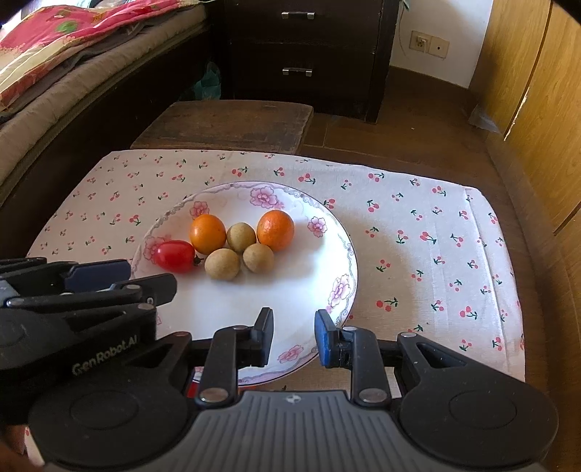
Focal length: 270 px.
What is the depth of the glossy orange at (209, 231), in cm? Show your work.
Actual span ≈ 3.2 cm
Edge pixels: (191, 242), (223, 224)
Apparent span = √((223 - 191)² + (242 - 224)²) = 37 px
Distance from the camera = focal length · actual span / apparent span = 270 · 3.2 / 37 = 23.4 cm
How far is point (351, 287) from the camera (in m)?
0.19
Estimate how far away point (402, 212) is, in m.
0.27
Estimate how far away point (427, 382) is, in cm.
5.8
